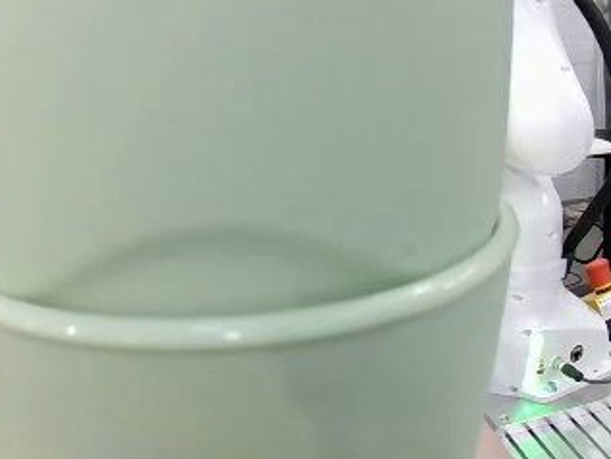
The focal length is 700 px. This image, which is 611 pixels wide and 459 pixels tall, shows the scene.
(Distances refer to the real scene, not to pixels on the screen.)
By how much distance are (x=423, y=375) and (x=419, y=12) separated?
38mm

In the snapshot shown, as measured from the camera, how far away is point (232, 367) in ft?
0.213

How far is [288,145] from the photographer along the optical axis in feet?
0.203

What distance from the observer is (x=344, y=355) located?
0.068 meters

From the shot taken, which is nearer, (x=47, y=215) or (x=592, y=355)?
(x=47, y=215)

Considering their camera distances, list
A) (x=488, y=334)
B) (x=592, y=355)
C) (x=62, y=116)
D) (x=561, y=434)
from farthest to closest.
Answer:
(x=592, y=355)
(x=561, y=434)
(x=488, y=334)
(x=62, y=116)

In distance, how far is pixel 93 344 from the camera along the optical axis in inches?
2.53

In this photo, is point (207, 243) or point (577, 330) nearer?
point (207, 243)

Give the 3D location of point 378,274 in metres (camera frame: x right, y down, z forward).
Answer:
(0.007, 0.004, 0.069)

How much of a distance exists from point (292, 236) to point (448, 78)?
0.022m

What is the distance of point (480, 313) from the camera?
79 mm

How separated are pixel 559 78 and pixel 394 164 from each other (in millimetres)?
718

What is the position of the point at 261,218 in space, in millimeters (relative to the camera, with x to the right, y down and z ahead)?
(-4, -1, 63)

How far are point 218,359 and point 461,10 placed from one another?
42mm

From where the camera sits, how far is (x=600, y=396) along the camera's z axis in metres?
0.830

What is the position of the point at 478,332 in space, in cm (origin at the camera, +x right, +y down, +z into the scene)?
(2.1, 1.2, 8.0)

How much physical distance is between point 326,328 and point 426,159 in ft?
0.063

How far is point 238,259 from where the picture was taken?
0.064 m

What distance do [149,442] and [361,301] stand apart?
2.6 cm

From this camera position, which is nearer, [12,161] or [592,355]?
[12,161]

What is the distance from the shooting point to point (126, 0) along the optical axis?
0.056m

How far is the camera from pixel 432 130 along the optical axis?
0.068m

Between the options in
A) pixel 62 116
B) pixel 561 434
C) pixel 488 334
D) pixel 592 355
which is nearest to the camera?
pixel 62 116
